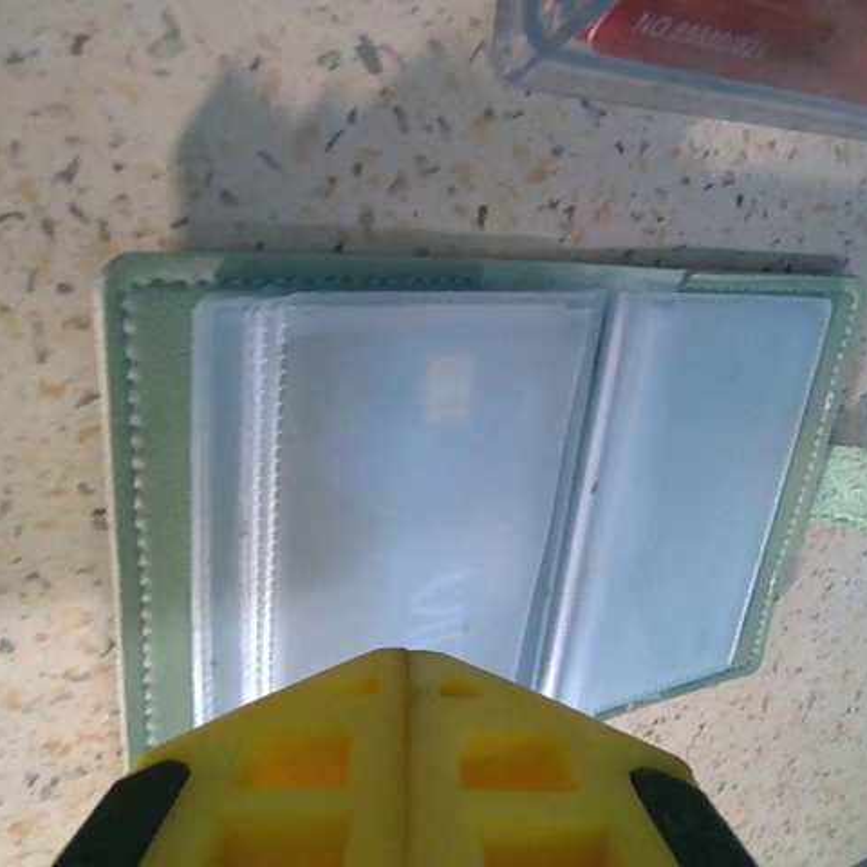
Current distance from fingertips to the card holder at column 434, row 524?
3.0 cm

